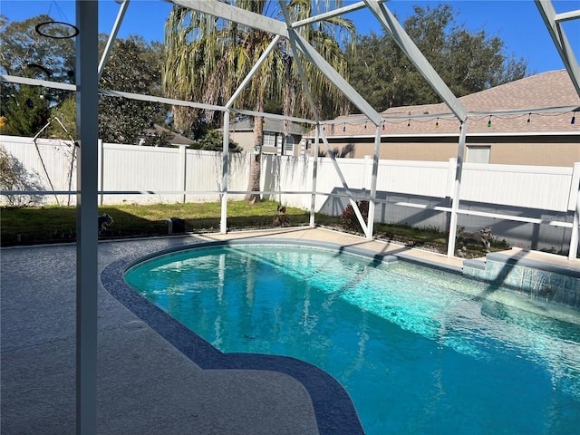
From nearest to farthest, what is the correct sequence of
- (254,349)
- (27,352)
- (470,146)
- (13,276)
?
1. (27,352)
2. (254,349)
3. (13,276)
4. (470,146)

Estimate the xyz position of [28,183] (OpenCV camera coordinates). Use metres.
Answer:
(-6.98, -0.91, 11.26)

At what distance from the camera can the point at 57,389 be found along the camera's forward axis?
3002mm

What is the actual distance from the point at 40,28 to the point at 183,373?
2565 millimetres

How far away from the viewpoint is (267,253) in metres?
9.30

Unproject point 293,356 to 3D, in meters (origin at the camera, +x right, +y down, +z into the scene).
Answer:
(0.03, 1.52, 4.62)

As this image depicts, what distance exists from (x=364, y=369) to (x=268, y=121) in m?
24.8

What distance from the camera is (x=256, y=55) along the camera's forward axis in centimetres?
1199

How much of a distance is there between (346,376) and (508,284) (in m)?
4.50

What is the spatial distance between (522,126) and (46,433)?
12633 mm

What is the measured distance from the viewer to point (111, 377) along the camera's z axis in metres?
3.21

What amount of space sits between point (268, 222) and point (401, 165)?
3932 mm

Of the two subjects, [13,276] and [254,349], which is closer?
[254,349]

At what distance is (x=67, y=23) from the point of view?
174 centimetres

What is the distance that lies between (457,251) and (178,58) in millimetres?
8694

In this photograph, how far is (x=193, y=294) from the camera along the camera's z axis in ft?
21.0

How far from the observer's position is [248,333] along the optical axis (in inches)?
203

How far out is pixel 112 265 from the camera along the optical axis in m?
6.70

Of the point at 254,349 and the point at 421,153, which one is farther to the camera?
the point at 421,153

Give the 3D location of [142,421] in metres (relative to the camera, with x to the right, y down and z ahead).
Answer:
(-0.93, 1.29, 2.66)

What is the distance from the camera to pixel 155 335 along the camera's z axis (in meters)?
4.14

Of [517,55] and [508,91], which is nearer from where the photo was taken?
[508,91]

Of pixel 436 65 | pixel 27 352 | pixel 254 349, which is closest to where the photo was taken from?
pixel 27 352
